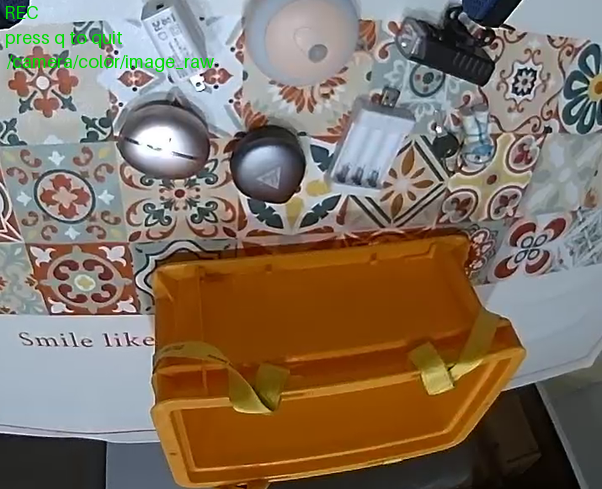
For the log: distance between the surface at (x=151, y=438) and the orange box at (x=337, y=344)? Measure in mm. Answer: 431mm.
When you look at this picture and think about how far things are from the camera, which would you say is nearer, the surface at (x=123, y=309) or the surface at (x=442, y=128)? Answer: The surface at (x=442, y=128).
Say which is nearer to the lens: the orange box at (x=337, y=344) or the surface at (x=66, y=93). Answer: The surface at (x=66, y=93).
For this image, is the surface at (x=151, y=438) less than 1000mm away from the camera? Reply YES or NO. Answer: YES.
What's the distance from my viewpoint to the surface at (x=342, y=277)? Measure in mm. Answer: 451mm.
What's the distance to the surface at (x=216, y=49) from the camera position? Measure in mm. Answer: 319mm.
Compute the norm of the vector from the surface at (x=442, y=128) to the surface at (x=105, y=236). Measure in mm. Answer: 289mm.
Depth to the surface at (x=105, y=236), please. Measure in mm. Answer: 412mm.
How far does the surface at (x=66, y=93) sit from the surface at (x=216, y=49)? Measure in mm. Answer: 108mm.
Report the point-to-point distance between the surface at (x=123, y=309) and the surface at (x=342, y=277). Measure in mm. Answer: 211mm.
